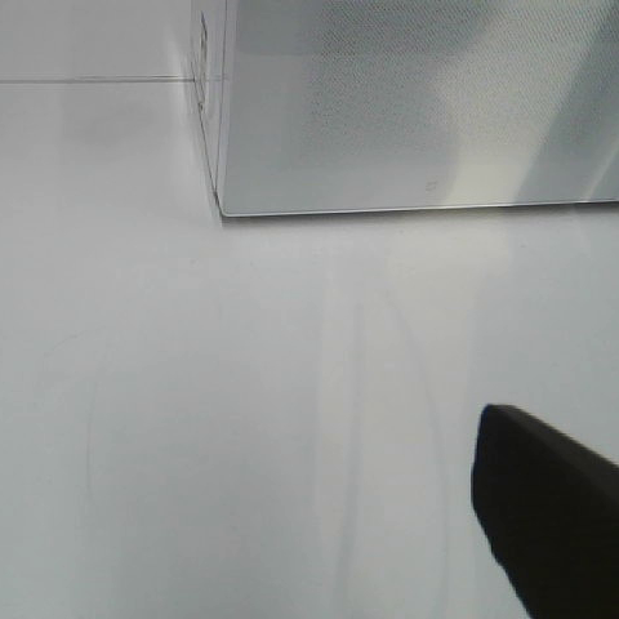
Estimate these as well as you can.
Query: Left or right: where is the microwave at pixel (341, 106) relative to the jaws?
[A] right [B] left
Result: A
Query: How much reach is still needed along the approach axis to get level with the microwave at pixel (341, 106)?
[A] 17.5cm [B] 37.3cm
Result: B
